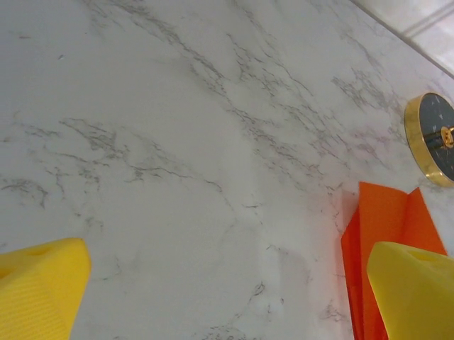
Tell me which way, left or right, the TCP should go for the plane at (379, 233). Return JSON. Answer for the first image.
{"answer": "right"}
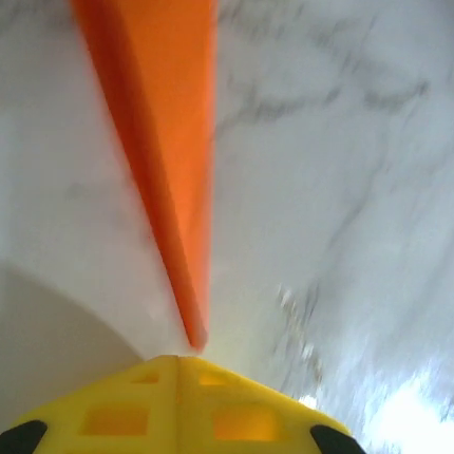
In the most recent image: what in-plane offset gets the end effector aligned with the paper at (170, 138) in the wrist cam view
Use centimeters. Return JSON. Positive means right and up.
{"right_cm": -0.2, "up_cm": 5.1}
